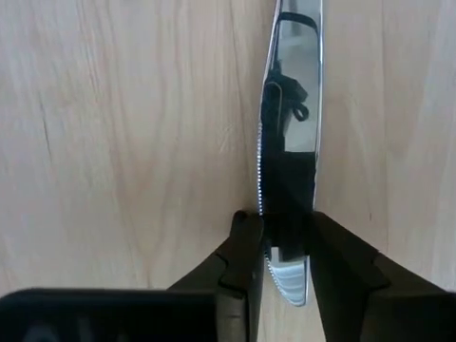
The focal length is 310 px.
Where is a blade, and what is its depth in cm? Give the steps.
Pixel: (291, 105)
Opposite edges: (259, 149), (317, 153)
Span in pixels = √((317 − 259)² + (153 − 149)²) = 58 px
Physical span ≈ 1.6 cm
Distance from the camera = focal length × physical span / span in pixels = 310 × 1.6 / 58 = 8.6 cm
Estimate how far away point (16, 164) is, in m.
0.091
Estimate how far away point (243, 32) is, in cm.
8.0
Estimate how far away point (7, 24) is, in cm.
8.2
